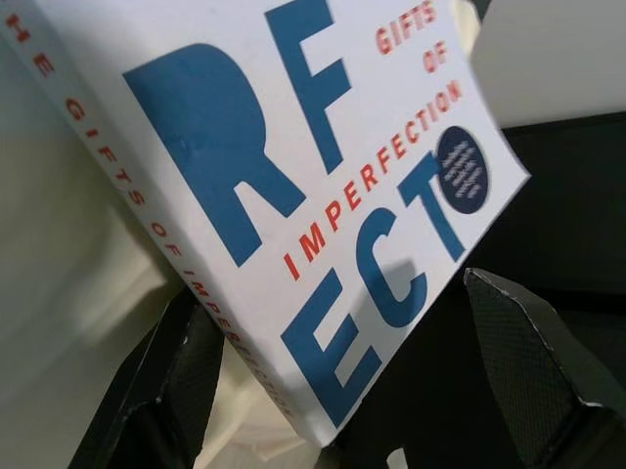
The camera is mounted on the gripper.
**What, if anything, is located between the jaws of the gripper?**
A white paperback book

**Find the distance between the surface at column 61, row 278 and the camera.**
80 millimetres.

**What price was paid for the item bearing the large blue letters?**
The photo does not show what price was paid for it.

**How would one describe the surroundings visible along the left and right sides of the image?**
Pale cream material left, black surface right

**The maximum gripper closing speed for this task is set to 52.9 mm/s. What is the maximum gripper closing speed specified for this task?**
52.9 mm/s

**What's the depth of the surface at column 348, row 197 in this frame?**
102 millimetres.

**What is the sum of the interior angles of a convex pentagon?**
540 degrees

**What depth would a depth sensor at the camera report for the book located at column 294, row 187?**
90 millimetres.

